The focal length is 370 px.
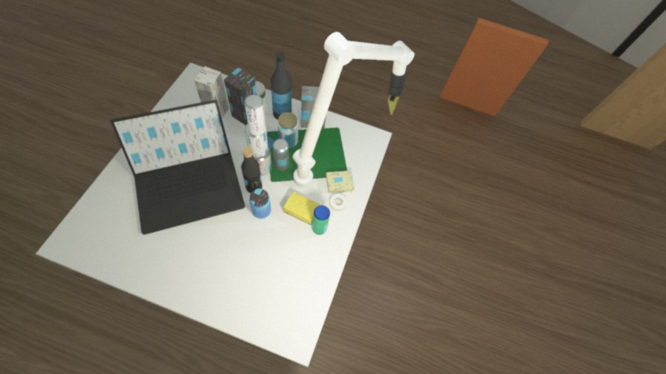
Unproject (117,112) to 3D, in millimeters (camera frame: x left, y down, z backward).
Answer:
(1351, -467, -2332)

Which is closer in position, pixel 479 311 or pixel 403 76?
pixel 403 76

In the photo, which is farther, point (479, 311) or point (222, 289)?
point (479, 311)

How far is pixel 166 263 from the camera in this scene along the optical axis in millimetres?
1181

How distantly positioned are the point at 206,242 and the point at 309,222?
346 mm

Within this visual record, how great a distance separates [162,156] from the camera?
4.268 ft

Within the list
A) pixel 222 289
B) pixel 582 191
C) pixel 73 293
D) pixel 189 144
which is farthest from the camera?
pixel 582 191

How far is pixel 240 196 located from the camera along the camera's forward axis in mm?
1304

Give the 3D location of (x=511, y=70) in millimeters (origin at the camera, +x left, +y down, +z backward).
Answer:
(-1089, -716, -2281)

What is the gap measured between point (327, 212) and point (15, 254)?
1.739 meters

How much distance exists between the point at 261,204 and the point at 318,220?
19.2 centimetres

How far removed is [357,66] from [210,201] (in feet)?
5.968

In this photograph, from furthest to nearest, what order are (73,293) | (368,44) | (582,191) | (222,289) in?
(582,191) → (73,293) → (222,289) → (368,44)

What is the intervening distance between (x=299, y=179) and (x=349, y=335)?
36.74 inches

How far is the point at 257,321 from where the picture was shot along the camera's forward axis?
1124 millimetres

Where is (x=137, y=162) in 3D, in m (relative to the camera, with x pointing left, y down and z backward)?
(0.673, -0.086, -1.282)

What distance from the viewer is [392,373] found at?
1.772 m

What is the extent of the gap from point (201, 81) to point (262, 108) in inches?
14.28

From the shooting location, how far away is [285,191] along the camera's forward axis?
52.92 inches

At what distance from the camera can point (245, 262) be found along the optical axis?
1.207 m

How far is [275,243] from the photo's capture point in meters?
1.246

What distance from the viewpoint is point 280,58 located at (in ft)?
4.073
